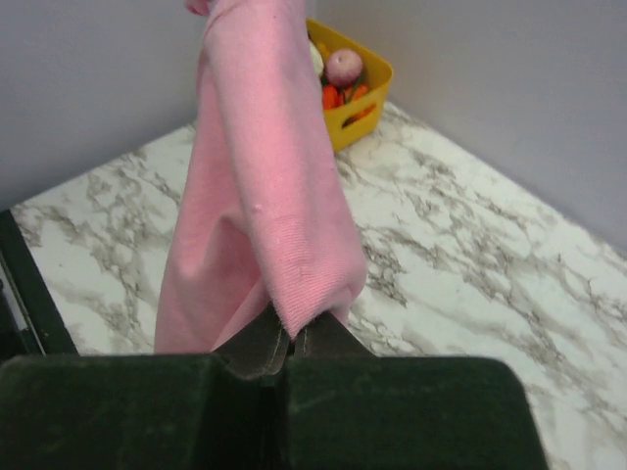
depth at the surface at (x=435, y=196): 66cm
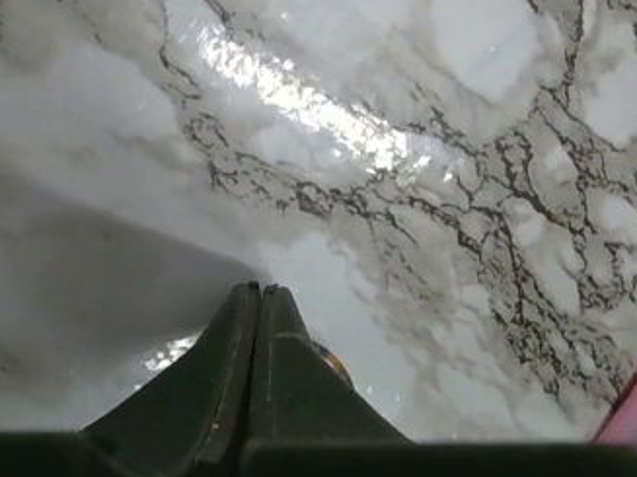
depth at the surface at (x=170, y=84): 13cm
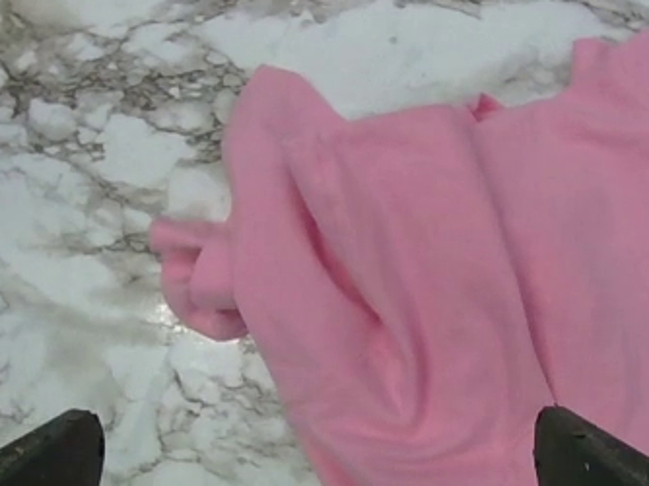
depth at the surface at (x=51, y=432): 13cm
